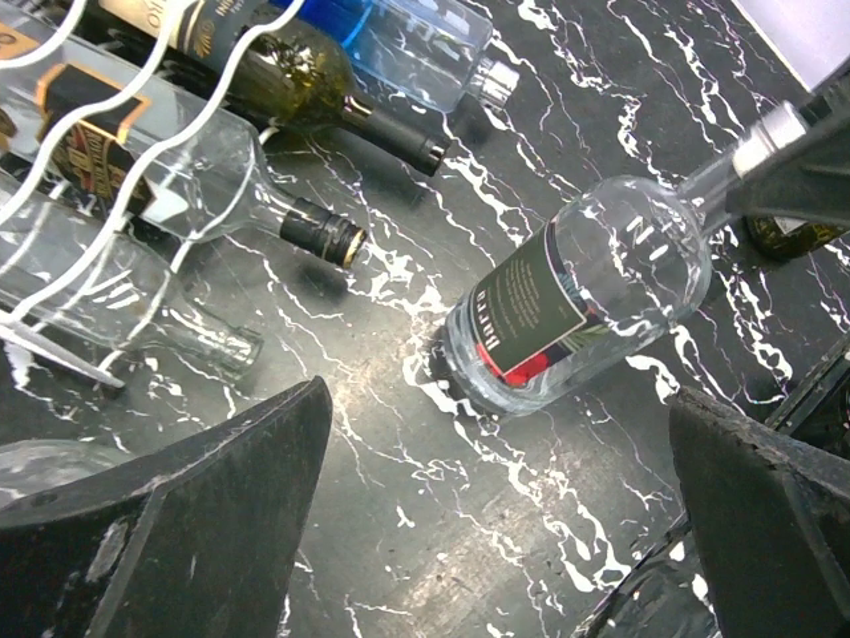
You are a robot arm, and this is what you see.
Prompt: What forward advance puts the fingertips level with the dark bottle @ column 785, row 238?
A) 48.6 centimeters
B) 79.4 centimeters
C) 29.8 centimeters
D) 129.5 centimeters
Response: C

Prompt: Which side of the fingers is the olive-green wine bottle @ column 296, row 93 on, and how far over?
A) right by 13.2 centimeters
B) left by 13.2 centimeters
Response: B

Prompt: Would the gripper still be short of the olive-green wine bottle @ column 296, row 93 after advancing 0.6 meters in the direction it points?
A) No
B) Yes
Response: A

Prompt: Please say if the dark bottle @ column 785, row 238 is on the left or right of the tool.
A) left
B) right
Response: B

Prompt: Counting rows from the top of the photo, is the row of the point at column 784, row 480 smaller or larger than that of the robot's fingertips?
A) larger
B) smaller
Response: A

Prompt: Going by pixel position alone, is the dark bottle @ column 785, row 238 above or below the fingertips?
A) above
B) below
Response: A

